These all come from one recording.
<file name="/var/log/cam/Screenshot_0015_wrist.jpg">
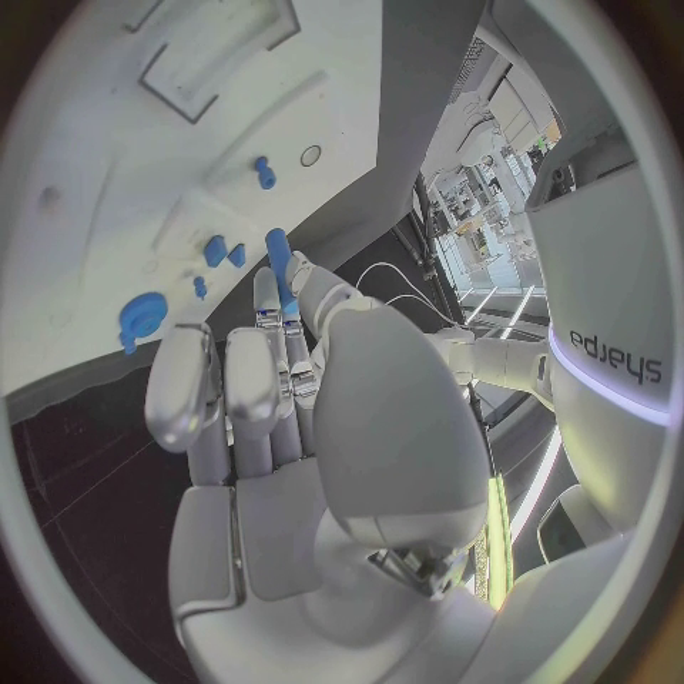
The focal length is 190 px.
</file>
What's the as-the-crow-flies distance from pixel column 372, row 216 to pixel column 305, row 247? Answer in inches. 7.2 inches
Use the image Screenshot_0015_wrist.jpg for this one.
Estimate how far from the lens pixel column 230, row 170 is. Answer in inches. 4.4 inches
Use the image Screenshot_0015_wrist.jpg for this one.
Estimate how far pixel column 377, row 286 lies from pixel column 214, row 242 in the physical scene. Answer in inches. 24.5 inches
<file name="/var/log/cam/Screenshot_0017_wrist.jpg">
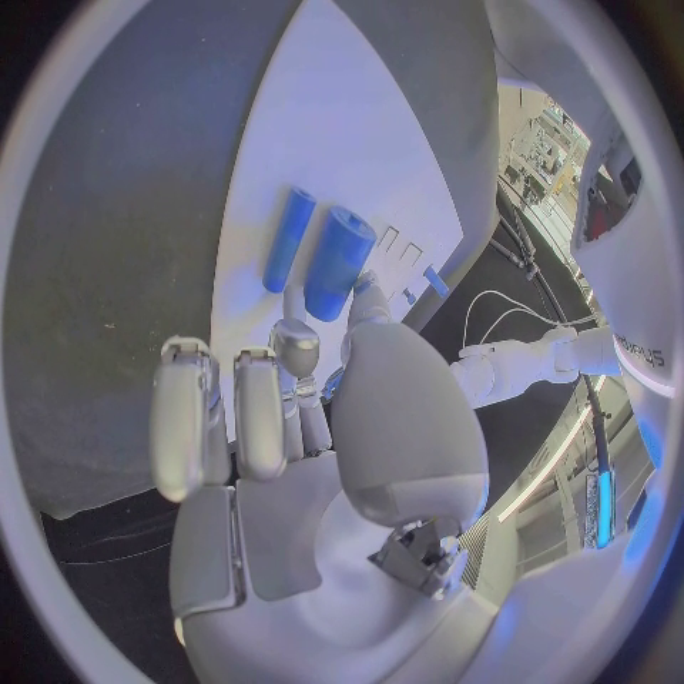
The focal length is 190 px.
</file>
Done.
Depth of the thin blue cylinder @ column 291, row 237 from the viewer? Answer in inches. 3.6 inches
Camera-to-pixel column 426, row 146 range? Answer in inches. 4.4 inches
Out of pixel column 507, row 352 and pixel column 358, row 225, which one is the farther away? pixel column 507, row 352
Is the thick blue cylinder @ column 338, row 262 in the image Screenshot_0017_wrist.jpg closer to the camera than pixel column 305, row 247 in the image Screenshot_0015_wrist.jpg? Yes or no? yes
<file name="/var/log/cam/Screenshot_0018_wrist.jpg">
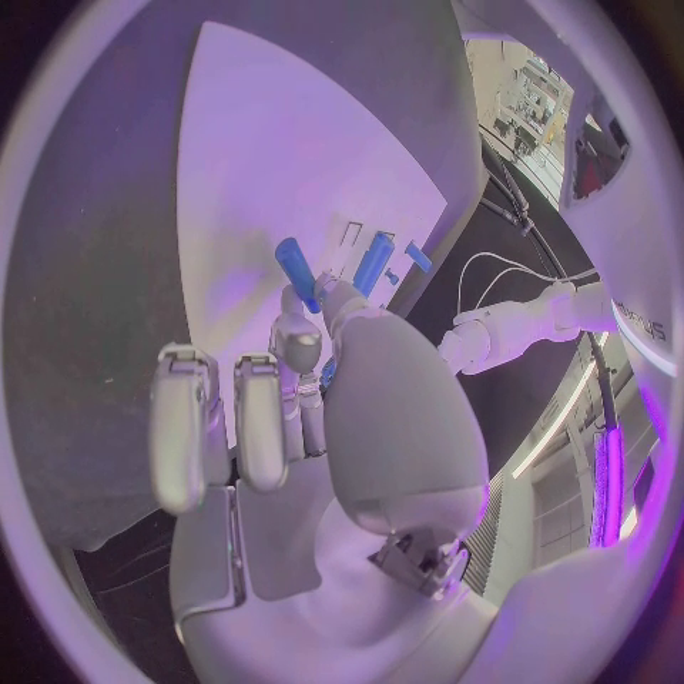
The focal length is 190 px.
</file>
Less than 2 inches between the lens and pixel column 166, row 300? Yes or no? no
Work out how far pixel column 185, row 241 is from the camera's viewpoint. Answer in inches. 2.9 inches
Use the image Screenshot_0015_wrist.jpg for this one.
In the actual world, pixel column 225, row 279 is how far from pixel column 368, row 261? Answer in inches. 21.9 inches
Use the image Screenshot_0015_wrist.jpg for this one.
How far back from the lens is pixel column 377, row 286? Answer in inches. 27.9 inches
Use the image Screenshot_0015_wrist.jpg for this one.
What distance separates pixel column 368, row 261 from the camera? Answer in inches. 27.6 inches
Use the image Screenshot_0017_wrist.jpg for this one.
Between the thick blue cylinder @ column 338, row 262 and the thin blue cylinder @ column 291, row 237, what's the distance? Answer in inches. 1.2 inches
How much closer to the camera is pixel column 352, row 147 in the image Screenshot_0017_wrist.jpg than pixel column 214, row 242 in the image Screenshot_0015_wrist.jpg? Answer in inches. 2.8 inches
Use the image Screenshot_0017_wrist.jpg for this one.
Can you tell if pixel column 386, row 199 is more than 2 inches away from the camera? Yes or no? yes
